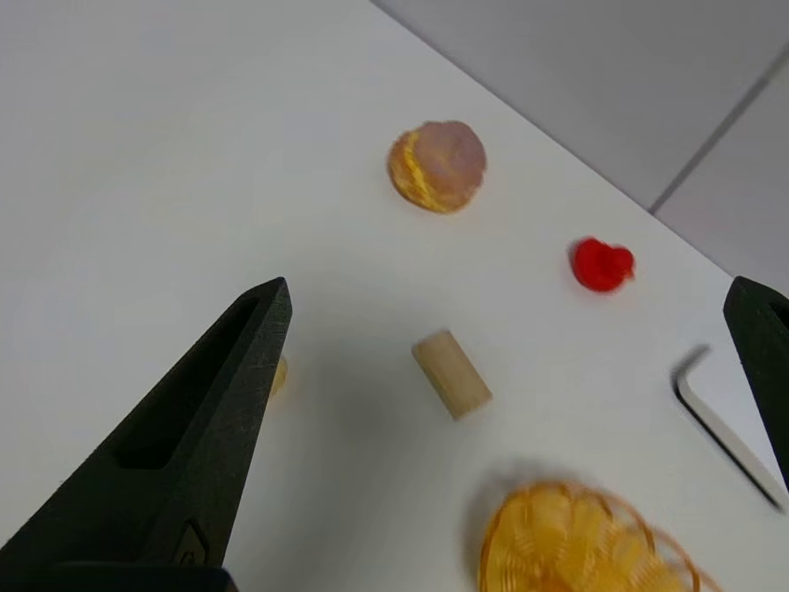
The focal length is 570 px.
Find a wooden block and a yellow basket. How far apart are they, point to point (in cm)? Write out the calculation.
Wooden block: pixel (441, 359), depth: about 41.3 cm
Yellow basket: pixel (579, 566), depth: about 34.7 cm
Difference across the image: about 14.9 cm
Depth difference = 41.3 - 34.7 = 6.6 cm
Distance = sqrt(difference across the image^2 + depth difference^2) = sqrt(14.9^2 + 6.6^2) = 16.3 cm
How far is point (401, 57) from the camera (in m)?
0.567
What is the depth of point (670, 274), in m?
0.518
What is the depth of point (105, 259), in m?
0.412
